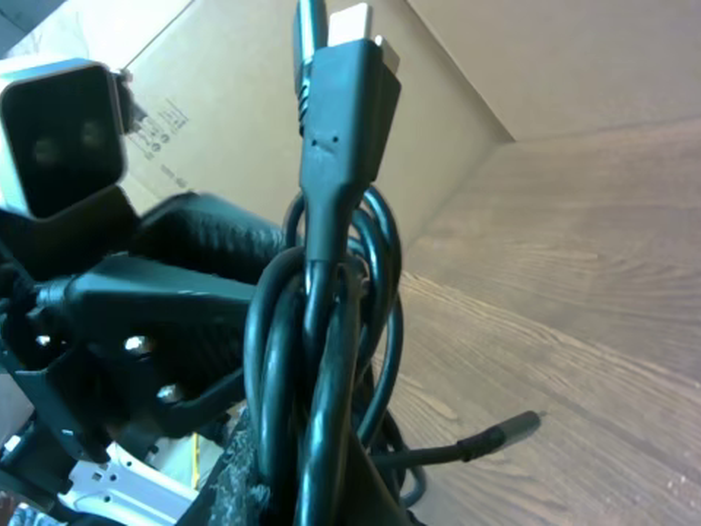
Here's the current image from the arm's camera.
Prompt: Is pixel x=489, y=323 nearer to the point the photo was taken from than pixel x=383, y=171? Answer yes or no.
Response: Yes.

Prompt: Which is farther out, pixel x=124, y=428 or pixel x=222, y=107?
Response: Pixel x=222, y=107.

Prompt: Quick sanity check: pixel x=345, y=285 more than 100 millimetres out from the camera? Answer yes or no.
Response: No.

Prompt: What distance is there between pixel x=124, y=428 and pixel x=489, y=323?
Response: ~616 millimetres.

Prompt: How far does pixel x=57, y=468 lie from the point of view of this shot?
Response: ~409 millimetres.

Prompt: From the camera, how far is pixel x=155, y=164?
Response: ~886 millimetres.

